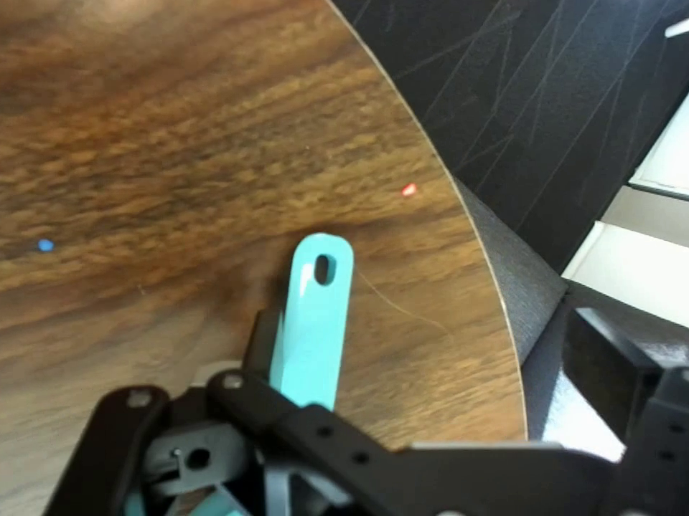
| 3D distance between the spot at pixel (99, 496) and the blue fleck located at (45, 246) | 8.6 cm |
| spatial distance the spot at pixel (627, 260) to the red fleck located at (408, 190) | 168.3 cm |
| the blue fleck located at (45, 246) camera distance | 14.1 cm |
| proximity winner the spot at pixel (627, 260) vs the red fleck located at (408, 190) | the red fleck located at (408, 190) |
| estimated depth of the spot at pixel (331, 274) | 18.1 cm |
| range the spot at pixel (204, 314) to the spot at pixel (463, 173) | 137.2 cm |
